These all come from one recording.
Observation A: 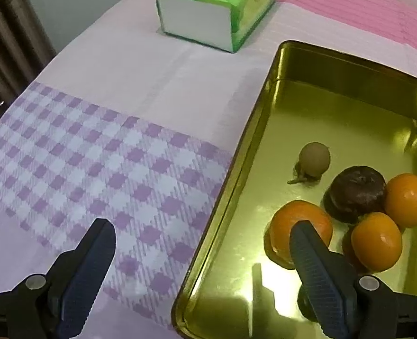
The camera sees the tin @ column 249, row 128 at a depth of 7.2 inches.
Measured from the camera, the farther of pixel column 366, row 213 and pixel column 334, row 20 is pixel column 334, row 20.
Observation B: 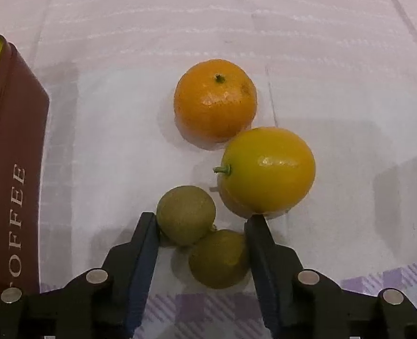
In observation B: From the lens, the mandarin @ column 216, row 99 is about 4.5 inches away.
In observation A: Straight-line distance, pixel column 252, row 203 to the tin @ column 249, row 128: 2.2 inches.
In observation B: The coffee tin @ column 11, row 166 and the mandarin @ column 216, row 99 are 3.6 inches apart.
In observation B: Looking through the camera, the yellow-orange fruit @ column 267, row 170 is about 4.0 inches away.
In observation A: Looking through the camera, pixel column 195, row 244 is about 7.6 inches away.
